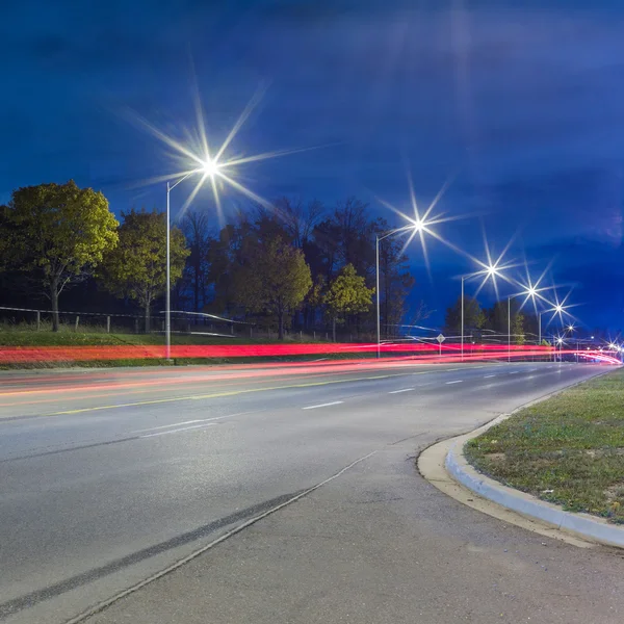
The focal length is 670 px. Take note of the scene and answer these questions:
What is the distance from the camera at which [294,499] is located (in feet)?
22.4

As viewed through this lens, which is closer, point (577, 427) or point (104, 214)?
point (577, 427)

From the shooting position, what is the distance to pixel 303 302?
63.4 meters

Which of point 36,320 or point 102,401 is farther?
point 36,320

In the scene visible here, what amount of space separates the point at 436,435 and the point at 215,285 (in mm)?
52925

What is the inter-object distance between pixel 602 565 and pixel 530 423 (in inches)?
287

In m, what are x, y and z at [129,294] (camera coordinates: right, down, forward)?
(-12.49, -1.17, 45.50)

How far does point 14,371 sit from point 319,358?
27480 mm

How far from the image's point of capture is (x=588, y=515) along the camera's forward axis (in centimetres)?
566

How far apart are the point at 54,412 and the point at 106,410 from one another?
1.09m

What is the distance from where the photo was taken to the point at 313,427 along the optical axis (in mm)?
12398

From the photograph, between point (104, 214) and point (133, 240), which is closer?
point (104, 214)

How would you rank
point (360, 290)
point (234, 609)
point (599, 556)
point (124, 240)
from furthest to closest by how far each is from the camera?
point (360, 290)
point (124, 240)
point (599, 556)
point (234, 609)

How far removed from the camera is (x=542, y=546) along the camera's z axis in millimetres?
5254

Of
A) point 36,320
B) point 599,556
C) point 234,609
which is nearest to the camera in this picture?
point 234,609

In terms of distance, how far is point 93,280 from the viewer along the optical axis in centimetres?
6191

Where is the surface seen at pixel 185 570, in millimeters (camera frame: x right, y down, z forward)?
(-887, 1814, 4668)

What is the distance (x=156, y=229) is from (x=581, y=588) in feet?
141

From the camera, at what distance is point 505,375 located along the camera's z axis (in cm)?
3209

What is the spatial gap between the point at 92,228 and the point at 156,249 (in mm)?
8769

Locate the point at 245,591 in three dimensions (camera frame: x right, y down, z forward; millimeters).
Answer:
(-426, 1802, 4293)

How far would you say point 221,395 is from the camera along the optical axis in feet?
60.7

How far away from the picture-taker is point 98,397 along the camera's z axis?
57.2ft
